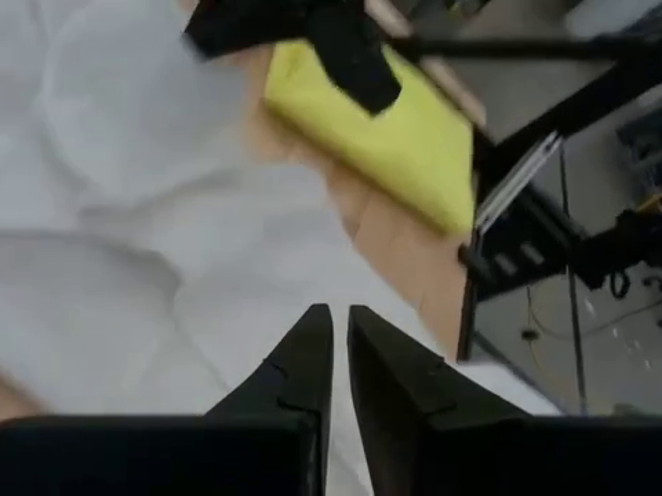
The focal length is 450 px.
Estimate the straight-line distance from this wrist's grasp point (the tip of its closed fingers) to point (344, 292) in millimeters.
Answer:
266

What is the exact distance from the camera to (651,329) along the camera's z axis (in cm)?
337.9

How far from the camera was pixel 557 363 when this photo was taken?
7.535 feet

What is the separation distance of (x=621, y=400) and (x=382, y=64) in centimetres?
300.8

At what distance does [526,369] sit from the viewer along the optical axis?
2.085 metres

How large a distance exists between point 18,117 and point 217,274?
15.5 cm

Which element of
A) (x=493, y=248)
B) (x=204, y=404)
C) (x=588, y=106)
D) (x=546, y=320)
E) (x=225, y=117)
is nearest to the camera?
(x=204, y=404)

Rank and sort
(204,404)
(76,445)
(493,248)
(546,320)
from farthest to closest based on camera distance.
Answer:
1. (546,320)
2. (493,248)
3. (204,404)
4. (76,445)

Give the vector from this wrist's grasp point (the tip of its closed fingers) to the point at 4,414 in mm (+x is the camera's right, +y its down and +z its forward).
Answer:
(-156, 57, 88)

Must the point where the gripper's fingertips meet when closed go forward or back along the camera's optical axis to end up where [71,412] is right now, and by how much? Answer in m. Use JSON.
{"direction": "forward", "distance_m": 0.105}

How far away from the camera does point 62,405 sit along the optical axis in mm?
213

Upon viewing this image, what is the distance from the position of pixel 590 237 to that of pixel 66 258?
2.402ft

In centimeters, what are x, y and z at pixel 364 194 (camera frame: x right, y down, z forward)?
(3.3, -5.3, 45.3)

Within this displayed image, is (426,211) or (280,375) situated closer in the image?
(280,375)

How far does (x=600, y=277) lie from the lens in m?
0.714

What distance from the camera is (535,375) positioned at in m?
2.113

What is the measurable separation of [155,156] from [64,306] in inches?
5.01

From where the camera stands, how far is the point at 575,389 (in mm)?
2297

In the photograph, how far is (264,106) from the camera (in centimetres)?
41.2

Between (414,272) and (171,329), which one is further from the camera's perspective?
(414,272)

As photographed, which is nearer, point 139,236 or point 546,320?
point 139,236

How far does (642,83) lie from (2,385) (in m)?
0.641

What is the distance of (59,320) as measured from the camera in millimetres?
229

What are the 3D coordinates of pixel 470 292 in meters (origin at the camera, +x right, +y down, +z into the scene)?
(0.153, 0.049, 0.500)

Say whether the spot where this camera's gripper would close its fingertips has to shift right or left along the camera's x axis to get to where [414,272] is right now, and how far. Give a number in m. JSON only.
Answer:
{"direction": "right", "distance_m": 0.078}

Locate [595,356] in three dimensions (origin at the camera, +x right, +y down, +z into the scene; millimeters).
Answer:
(1496, 616, 2600)

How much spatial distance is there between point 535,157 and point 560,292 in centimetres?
239.8
